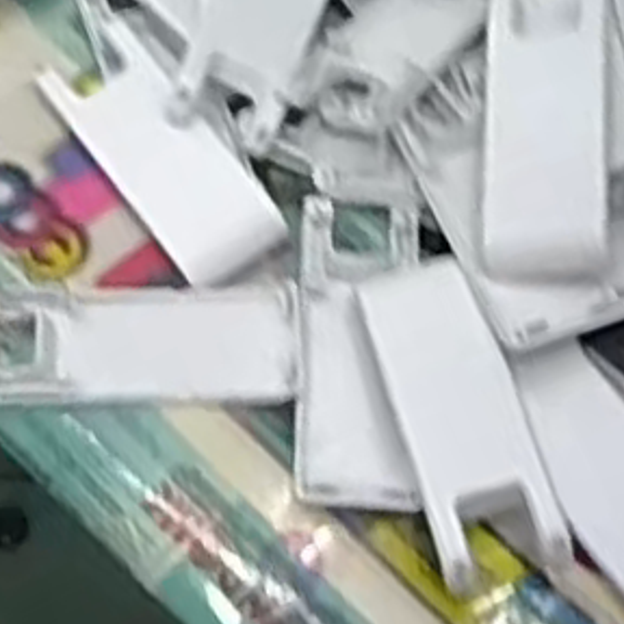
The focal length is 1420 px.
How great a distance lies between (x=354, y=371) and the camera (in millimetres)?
466

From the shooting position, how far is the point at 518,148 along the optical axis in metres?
0.46

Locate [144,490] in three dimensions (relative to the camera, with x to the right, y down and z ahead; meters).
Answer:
(-0.053, 0.056, 0.445)

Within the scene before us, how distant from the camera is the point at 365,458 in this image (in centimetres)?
45.4

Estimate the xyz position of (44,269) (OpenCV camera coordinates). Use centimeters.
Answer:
(-9.1, -1.4, 47.5)

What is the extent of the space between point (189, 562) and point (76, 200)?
132mm

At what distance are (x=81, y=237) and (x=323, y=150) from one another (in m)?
0.09

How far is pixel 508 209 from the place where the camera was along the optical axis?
45.4 cm

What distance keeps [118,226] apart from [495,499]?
15.6 centimetres

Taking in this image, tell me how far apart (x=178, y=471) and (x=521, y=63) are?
0.17 m

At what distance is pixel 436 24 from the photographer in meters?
0.51

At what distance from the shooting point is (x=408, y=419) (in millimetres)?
444

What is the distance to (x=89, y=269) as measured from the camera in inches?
18.69

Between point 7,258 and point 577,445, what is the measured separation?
0.20 m

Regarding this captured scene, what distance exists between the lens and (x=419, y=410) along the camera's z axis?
0.44 m

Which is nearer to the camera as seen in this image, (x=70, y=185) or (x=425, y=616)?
(x=425, y=616)

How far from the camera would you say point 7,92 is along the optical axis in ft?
1.65

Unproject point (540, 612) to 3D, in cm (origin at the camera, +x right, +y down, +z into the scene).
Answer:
(6.9, 9.1, 44.0)
